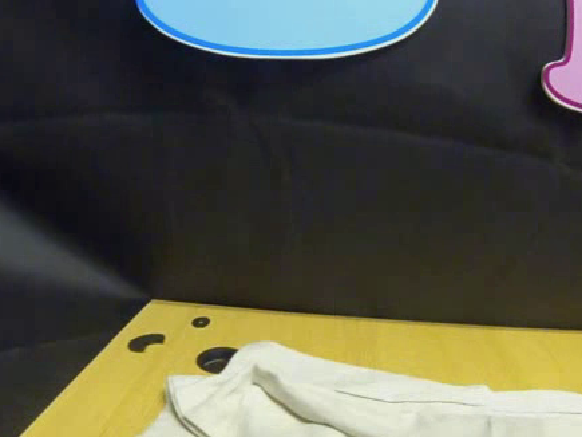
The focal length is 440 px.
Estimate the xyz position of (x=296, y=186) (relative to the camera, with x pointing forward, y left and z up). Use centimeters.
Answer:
(44.5, -0.6, 3.8)

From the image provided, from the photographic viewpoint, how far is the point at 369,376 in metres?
0.40

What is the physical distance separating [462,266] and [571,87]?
0.26 meters

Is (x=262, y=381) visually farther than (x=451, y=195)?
No

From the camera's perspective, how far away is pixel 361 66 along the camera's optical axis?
1.211 ft

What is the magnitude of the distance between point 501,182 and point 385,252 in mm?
157

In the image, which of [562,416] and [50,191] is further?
[50,191]

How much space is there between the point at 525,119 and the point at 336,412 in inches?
14.09

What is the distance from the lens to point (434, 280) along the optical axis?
1.588 ft

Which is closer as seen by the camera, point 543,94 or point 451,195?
point 543,94

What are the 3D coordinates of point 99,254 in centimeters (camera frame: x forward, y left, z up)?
(52.8, 25.4, -4.6)

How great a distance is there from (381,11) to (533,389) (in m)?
0.45

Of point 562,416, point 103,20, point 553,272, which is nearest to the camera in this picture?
point 562,416

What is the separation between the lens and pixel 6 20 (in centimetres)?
35.8

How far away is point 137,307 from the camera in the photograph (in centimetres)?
57.2

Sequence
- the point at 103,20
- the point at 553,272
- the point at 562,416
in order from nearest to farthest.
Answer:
the point at 562,416
the point at 103,20
the point at 553,272

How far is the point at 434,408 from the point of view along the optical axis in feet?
1.10

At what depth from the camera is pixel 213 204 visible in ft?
1.54

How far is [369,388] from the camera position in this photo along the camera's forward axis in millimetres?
367

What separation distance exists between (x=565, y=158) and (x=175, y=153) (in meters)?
0.41

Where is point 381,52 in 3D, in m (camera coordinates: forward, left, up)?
(0.361, -0.083, 0.174)

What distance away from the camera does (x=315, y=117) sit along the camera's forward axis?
0.40 m

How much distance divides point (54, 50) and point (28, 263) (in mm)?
319
